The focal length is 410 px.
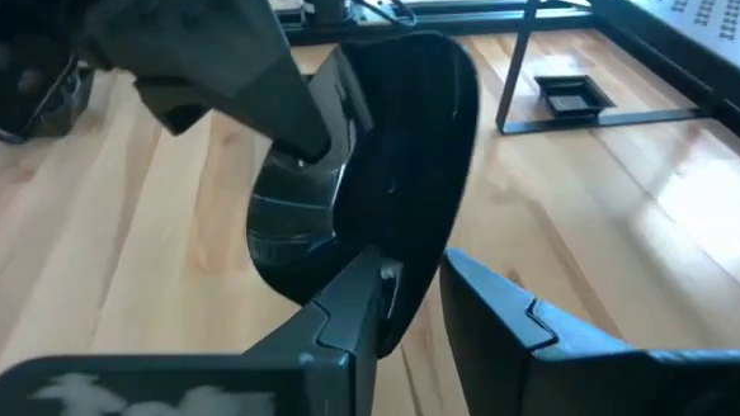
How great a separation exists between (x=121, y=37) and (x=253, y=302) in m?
0.173

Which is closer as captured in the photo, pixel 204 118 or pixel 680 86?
pixel 204 118

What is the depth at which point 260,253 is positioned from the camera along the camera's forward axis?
5.79 inches

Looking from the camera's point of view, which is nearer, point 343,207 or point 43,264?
point 343,207

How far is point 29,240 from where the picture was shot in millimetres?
293

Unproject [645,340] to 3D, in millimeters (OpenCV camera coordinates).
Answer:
(163, 78, 240)

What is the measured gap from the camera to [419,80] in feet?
0.415

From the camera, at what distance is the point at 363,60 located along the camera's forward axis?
0.141 meters

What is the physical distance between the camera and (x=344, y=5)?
0.496m

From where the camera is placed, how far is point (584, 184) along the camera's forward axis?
0.333 m

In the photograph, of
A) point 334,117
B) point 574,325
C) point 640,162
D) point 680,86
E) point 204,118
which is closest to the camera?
point 574,325

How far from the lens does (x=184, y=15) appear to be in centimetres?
13.5

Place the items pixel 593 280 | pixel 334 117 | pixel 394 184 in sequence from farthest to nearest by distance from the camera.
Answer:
pixel 593 280 → pixel 334 117 → pixel 394 184

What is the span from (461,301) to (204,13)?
124mm

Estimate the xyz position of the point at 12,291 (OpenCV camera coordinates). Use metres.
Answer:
(-0.225, 0.052, 0.265)

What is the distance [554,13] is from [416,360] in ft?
1.694

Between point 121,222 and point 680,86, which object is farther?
point 680,86

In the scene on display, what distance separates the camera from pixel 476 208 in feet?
1.031

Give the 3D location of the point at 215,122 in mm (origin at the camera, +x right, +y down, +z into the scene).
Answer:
(-146, -81, 393)

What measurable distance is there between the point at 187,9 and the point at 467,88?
3.73 inches

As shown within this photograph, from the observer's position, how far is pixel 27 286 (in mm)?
267

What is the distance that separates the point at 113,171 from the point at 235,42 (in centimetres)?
26.3

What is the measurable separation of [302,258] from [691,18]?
0.210 m
